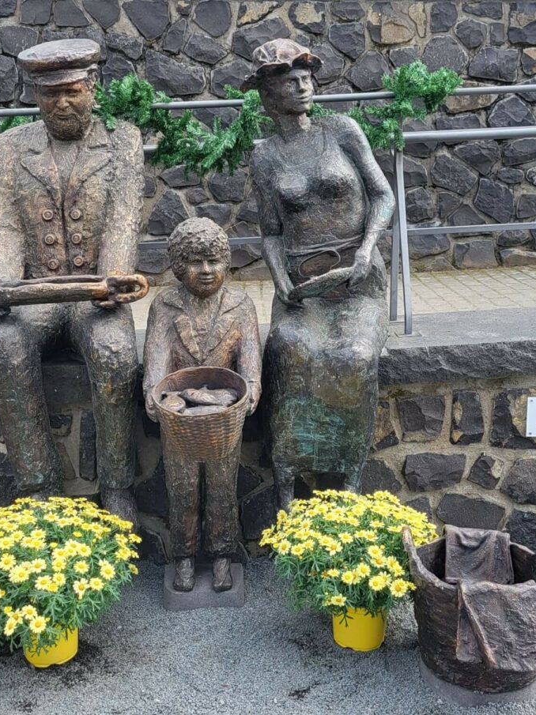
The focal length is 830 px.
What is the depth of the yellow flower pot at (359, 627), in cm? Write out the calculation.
Endpoints: (332, 629), (386, 629)
Actual size ≈ 17.6 cm
Size in the image = 386 − 332 = 54 px
Distance = focal length × actual size ÷ size in the image = 830 × 17.6 ÷ 54 = 270.5 cm
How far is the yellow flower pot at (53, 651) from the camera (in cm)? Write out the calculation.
Endpoints: (25, 659), (79, 638)
Actual size ≈ 18.4 cm
Size in the image = √((79 − 25)² + (659 − 638)²) = 58 px
Distance = focal length × actual size ÷ size in the image = 830 × 18.4 ÷ 58 = 263.3 cm
